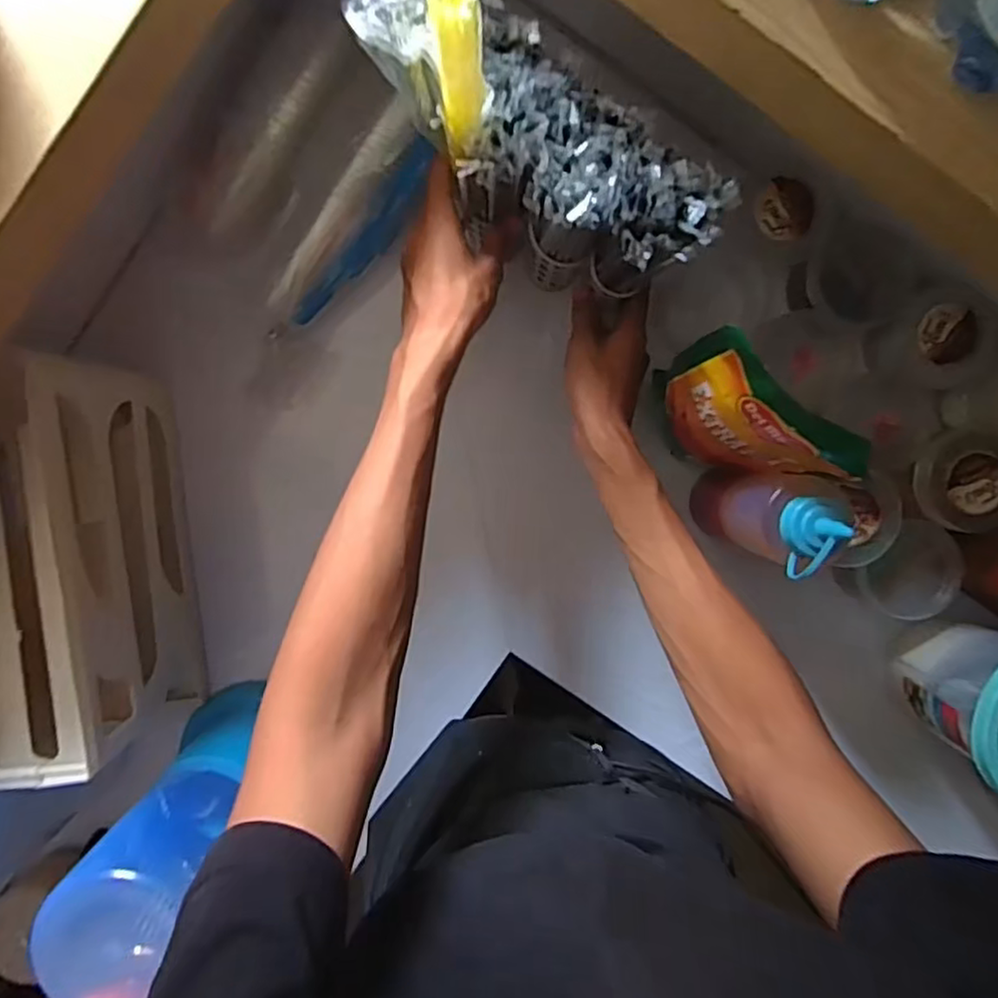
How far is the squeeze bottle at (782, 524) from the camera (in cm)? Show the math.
Opposite edges: (703, 474), (841, 548)
True size ≈ 12.6 cm
Apparent size = √((841 - 703)² + (548 - 474)²) = 157 px
Focal length ≈ 670 px
Distance = focal length × true size / apparent size = 670 × 12.6 / 157 = 53.8 cm
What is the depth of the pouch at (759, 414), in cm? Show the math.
Opposite edges: (700, 338), (863, 480)
True size ≈ 16.1 cm
Apparent size = √((863 - 700)² + (480 - 338)²) = 216 px
Distance = focal length × true size / apparent size = 670 × 16.1 / 216 = 49.9 cm
